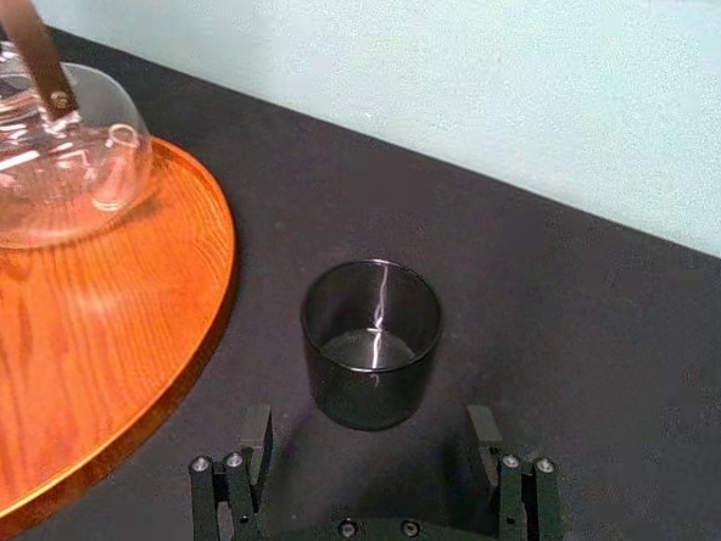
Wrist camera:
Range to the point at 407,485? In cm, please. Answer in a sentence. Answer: In this image, the depth of the point at 407,485 is roughly 22.0 centimetres.
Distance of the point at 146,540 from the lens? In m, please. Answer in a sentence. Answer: The point at 146,540 sits 0.202 metres from the camera.
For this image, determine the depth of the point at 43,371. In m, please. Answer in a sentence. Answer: In camera coordinates, the point at 43,371 has a depth of 0.253 metres.
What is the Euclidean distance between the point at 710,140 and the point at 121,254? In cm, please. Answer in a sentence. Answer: The distance separating the point at 710,140 and the point at 121,254 is roughly 38.1 centimetres.
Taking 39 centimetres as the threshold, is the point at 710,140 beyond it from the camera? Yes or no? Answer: no
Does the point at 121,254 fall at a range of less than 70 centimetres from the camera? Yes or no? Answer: yes
